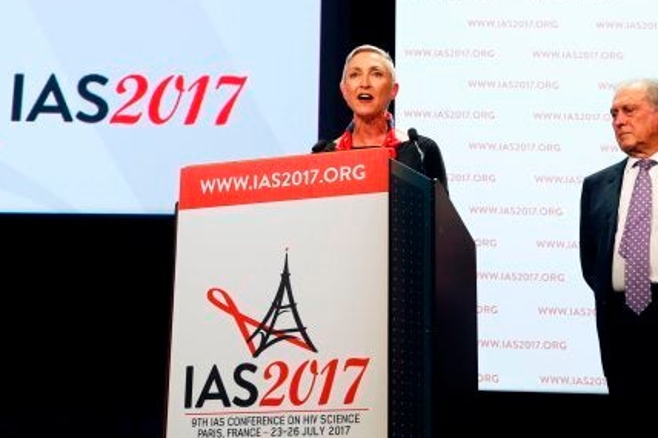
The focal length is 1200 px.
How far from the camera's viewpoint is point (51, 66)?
460cm

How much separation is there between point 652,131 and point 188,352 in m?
2.39

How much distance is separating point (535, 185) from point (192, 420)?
9.41 ft

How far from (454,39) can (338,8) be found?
499mm

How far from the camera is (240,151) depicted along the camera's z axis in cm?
453

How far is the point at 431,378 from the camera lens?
2068 millimetres

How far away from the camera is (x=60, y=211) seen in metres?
4.50

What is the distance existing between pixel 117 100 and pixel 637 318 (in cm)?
208

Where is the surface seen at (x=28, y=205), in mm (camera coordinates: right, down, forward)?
(-1129, -52, 4504)

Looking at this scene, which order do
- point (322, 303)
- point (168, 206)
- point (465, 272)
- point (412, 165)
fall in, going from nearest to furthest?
point (322, 303), point (465, 272), point (412, 165), point (168, 206)

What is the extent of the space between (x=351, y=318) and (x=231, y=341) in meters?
0.23

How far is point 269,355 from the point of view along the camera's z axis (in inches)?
82.3

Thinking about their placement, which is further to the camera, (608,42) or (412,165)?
(608,42)

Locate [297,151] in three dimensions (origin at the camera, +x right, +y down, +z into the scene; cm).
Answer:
(-12, -25, 450)

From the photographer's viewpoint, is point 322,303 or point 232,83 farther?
point 232,83

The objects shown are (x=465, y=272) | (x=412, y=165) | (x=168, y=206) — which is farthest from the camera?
(x=168, y=206)

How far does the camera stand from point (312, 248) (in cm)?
211

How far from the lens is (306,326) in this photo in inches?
81.8

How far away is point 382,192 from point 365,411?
37 centimetres

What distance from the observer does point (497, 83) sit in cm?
484

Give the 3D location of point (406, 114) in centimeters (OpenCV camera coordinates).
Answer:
(31, -42, 481)

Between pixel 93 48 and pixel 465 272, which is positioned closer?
pixel 465 272

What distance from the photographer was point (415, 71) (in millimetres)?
4869
